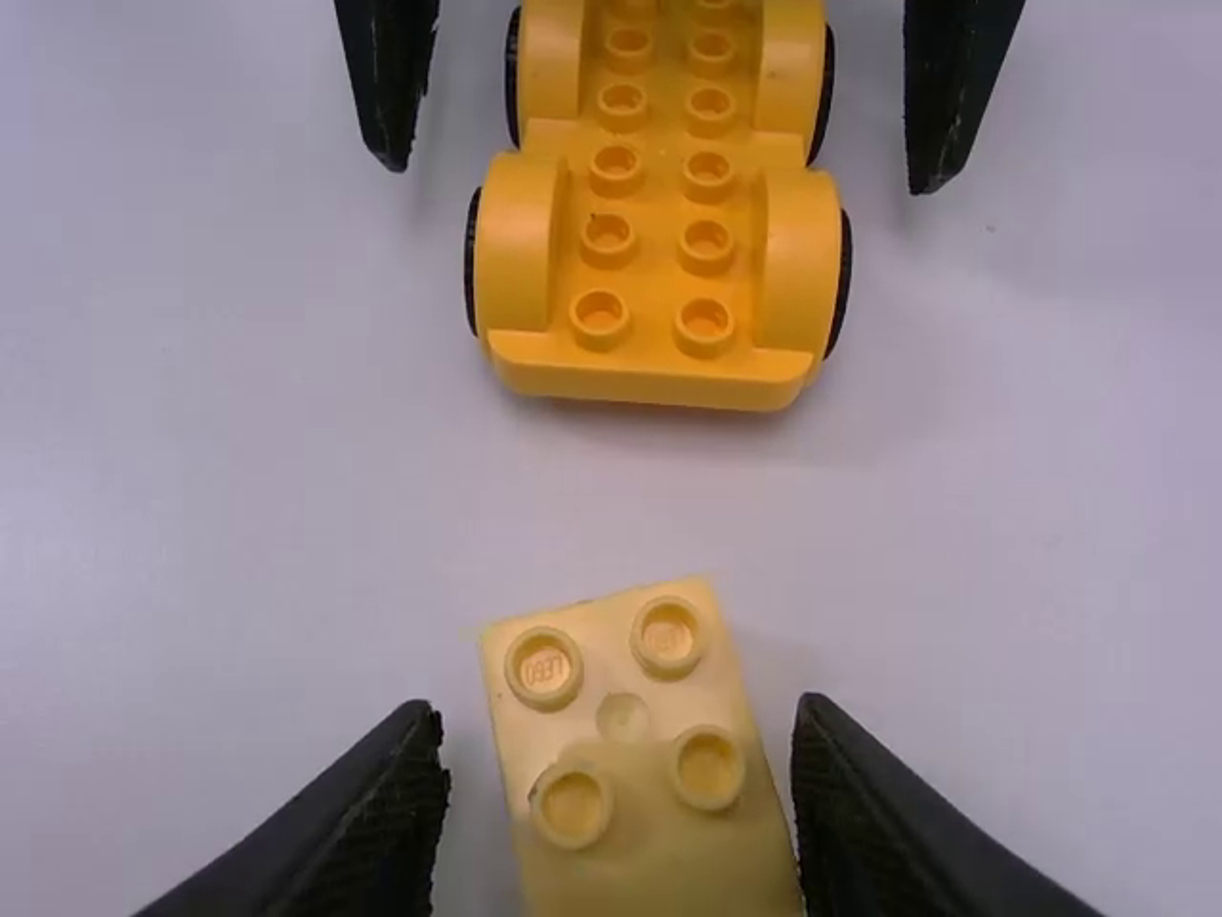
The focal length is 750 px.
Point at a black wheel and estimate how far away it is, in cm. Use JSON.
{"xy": [829, 42], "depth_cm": 14.2}
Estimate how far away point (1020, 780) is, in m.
0.11
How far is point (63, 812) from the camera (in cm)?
10.5
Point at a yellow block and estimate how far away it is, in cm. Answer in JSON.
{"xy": [642, 801], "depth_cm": 8.6}
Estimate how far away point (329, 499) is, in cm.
12.6
